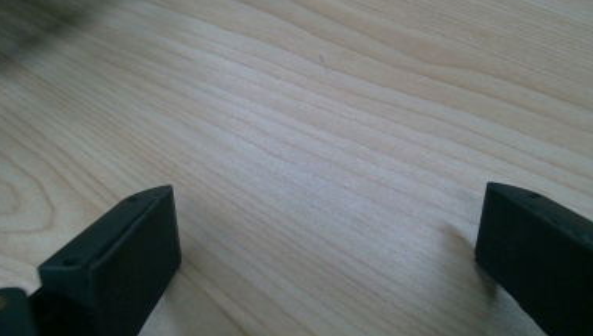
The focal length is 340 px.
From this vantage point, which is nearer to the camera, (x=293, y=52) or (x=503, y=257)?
(x=503, y=257)

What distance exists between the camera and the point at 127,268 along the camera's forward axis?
6.8 centimetres

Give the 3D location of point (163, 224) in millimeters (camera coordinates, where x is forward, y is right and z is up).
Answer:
(85, -33, -14)

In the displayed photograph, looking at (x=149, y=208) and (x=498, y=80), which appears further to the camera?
(x=498, y=80)

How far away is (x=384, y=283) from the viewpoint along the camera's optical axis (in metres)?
0.119

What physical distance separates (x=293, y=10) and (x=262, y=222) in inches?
4.68

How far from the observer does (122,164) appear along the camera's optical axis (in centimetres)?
14.5

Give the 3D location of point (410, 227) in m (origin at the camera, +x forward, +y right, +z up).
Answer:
(0.128, 0.043, -0.023)

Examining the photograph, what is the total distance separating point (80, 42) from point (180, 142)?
0.089 meters

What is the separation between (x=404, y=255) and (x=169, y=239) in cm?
8.1

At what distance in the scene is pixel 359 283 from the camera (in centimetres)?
11.9

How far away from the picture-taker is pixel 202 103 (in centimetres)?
15.8

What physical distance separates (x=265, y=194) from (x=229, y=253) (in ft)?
0.088

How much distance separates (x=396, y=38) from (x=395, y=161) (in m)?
0.071

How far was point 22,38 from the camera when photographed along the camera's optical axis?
0.183 m

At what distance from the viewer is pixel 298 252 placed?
12.5 centimetres

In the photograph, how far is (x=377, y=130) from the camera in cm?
14.7

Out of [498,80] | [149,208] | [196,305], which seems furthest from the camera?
[498,80]

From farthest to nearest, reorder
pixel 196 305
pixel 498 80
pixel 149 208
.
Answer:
1. pixel 498 80
2. pixel 196 305
3. pixel 149 208

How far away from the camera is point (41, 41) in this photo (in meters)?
0.182

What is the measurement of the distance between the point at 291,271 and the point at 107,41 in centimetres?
15.3

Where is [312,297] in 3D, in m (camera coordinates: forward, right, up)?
(0.118, 0.006, -0.045)

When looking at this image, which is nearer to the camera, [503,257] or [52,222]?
[503,257]
